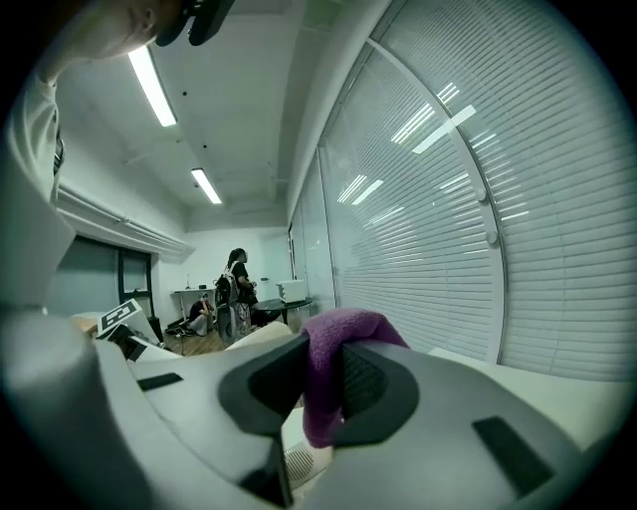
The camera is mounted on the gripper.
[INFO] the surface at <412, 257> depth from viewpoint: 0.523 metres.
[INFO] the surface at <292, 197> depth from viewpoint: 3.130 metres.
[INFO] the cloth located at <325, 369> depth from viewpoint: 0.075 metres.
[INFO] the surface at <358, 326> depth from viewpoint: 0.084 metres.
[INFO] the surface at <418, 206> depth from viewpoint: 0.472 metres.
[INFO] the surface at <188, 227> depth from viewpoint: 3.489 metres.
